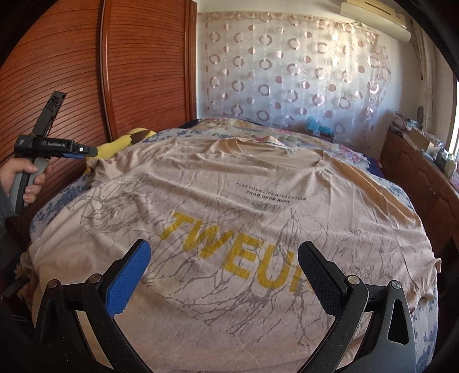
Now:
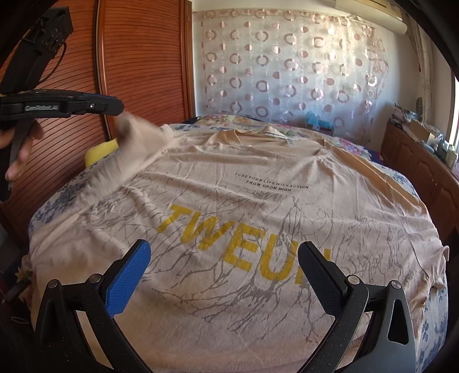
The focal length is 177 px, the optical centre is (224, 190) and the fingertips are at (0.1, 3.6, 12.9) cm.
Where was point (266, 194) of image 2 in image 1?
[265, 205]
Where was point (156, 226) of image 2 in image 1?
[159, 233]
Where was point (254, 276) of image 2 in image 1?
[251, 284]
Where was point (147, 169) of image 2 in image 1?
[150, 175]
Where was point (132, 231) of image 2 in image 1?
[136, 237]
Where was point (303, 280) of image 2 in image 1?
[297, 288]
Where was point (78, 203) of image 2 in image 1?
[81, 206]
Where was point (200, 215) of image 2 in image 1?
[202, 224]
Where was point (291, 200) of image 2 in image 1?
[288, 211]
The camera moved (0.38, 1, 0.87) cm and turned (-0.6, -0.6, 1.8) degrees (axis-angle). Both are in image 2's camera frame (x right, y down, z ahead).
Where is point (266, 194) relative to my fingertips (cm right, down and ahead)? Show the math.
Same point in image 1: (265, 205)
Lens distortion: small
Without the rotation = (265, 205) rotated by (0.6, 0.6, -1.8) degrees = (267, 202)
Parallax in y = 202 - 194 = 8 px, too small to triangulate
Depth by eye ~ 21.0 cm
Right of the camera ~ 5.1 cm
Down from the camera ~ 0.6 cm
From the fingertips = (right, down, depth) - fingertips = (5.1, 0.6, 21.0) - (0.1, 3.6, 12.9) = (5.0, -3.0, 8.1) cm
If I closed now, would that point be between the fingertips? no
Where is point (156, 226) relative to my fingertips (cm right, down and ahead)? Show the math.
Same point in image 1: (159, 233)
Lens distortion: small
Without the rotation = (159, 233) rotated by (0.6, 0.6, -1.8) degrees = (163, 233)
Parallax in x = 163 - 156 = 7 px, too small to triangulate
Depth by eye ~ 17.3 cm
Right of the camera ~ -7.2 cm
Down from the camera ~ 3.8 cm
From the fingertips = (right, down, depth) - fingertips = (-7.2, 3.8, 17.3) - (0.1, 3.6, 12.9) = (-7.3, 0.2, 4.4) cm
If I closed now, would that point be between the fingertips? no
